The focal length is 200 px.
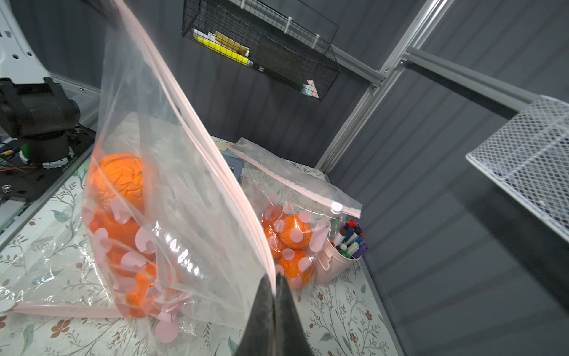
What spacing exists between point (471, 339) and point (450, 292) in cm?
7.1

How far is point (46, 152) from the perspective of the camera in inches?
14.54

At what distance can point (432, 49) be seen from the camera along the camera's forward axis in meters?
0.553

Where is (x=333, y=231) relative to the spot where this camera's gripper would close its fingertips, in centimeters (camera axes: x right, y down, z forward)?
(11.2, 5.2, 29.4)

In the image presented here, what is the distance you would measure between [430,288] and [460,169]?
0.255 metres

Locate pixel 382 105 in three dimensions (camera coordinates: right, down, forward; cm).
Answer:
(36.2, -22.1, 67.6)

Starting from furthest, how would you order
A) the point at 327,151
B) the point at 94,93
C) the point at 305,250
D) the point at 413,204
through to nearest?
the point at 327,151, the point at 94,93, the point at 413,204, the point at 305,250

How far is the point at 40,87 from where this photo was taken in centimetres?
31.9

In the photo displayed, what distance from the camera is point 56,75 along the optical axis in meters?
0.570

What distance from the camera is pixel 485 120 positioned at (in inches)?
16.31

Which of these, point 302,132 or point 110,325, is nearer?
point 110,325

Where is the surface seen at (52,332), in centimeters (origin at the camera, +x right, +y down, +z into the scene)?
(-28.3, 18.6, 25.2)

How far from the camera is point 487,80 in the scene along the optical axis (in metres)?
0.403

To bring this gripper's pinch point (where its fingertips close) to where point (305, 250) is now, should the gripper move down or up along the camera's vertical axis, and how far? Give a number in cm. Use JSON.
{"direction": "down", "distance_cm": 9.1}

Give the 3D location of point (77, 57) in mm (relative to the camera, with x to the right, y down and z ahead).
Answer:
(-551, -304, 553)

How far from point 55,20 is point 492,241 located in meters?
1.081

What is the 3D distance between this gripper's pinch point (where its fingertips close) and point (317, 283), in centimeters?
41.5

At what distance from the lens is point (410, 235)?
0.508 meters

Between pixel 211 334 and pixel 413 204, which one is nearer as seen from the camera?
pixel 211 334

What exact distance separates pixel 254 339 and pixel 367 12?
29.12 inches

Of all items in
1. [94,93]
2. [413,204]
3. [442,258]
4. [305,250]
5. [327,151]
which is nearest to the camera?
[305,250]

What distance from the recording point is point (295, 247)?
0.405 metres

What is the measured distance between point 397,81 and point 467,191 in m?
0.382

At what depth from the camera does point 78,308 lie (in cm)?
27.5

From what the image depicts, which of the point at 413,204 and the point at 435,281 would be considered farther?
the point at 413,204

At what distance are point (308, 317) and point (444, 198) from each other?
0.391m

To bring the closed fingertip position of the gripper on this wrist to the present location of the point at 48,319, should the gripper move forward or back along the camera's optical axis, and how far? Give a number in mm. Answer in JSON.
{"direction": "forward", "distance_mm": 163}
